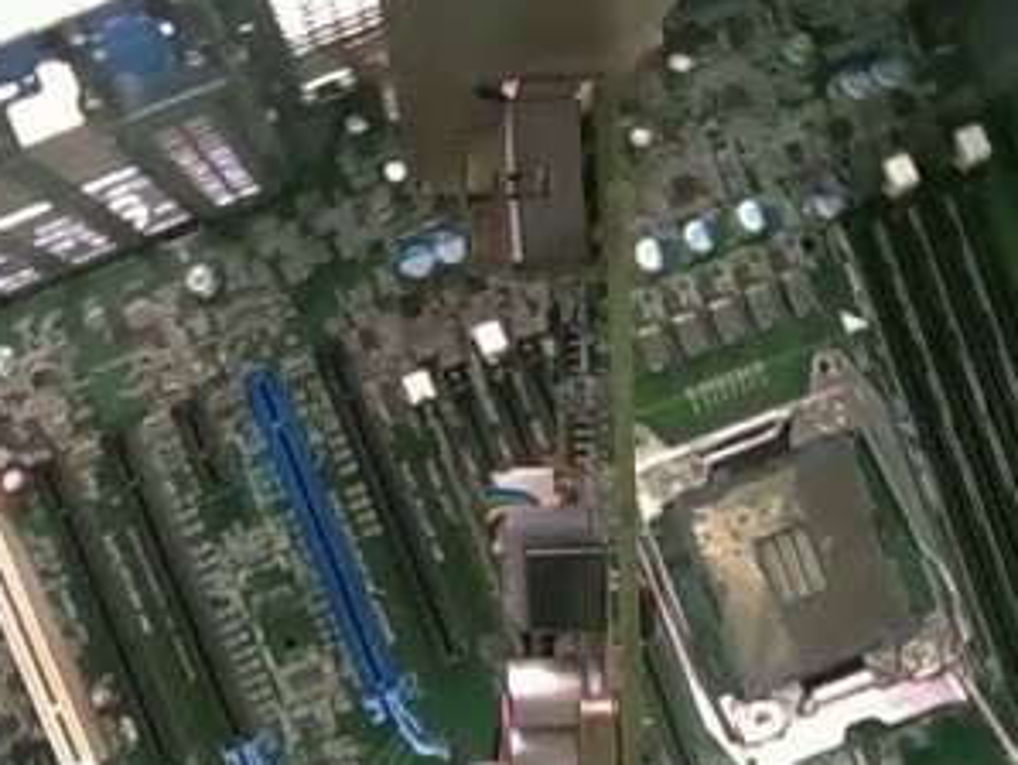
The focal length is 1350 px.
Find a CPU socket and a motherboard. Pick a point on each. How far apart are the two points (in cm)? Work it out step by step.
CPU socket: pixel (794, 568), depth ≈ 36.5 cm
Motherboard: pixel (186, 493), depth ≈ 36.3 cm
Gap in the image plane ≈ 16.6 cm
Depth gap = 36.5 - 36.3 = 0.2 cm
Straight-line distance = √(gap in the image plane² + depth gap²) = √(16.6² + 0.2²) = 16.6 cm
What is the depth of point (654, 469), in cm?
36.1
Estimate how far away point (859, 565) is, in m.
0.364
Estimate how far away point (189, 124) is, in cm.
26.5
